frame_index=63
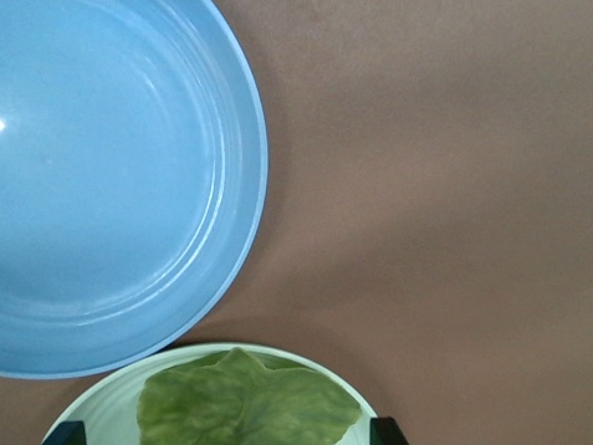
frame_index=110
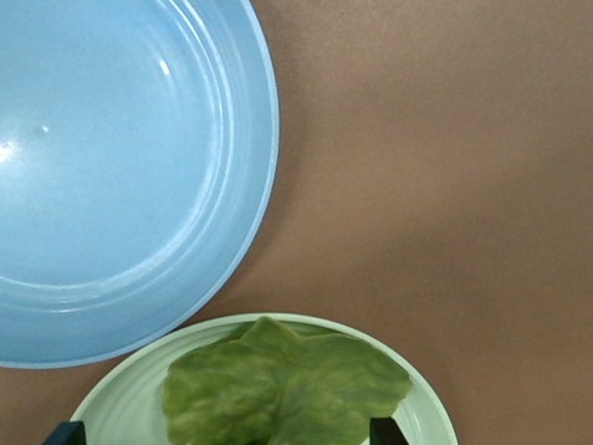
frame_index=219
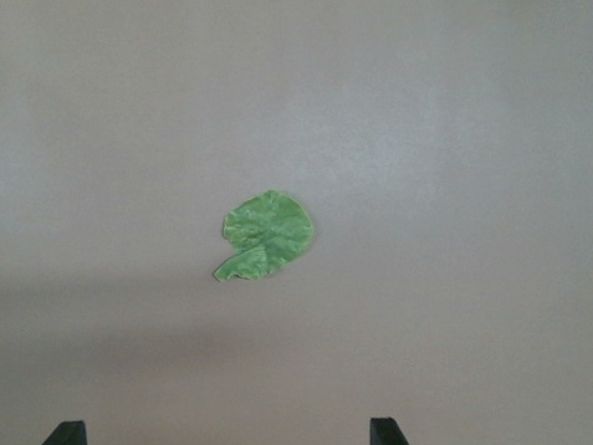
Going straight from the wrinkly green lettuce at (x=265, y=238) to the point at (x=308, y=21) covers 286 millimetres.
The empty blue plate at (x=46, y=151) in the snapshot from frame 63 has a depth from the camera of 214 millimetres.
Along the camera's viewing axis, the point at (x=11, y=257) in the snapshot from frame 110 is 205 millimetres out.
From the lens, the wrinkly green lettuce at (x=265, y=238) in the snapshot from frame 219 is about 646 millimetres away.
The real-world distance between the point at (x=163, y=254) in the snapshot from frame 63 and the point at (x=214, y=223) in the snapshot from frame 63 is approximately 30 millimetres.
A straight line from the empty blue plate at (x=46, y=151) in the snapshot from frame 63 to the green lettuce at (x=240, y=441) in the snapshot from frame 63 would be 177 millimetres long.
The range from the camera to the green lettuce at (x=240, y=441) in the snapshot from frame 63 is 250 millimetres.
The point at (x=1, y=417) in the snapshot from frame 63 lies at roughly 239 millimetres from the camera.
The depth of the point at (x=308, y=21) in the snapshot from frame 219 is 638 millimetres.
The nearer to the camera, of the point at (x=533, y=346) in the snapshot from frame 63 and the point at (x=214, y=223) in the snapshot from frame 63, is the point at (x=214, y=223) in the snapshot from frame 63.
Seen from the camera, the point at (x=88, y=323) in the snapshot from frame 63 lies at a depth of 227 millimetres.
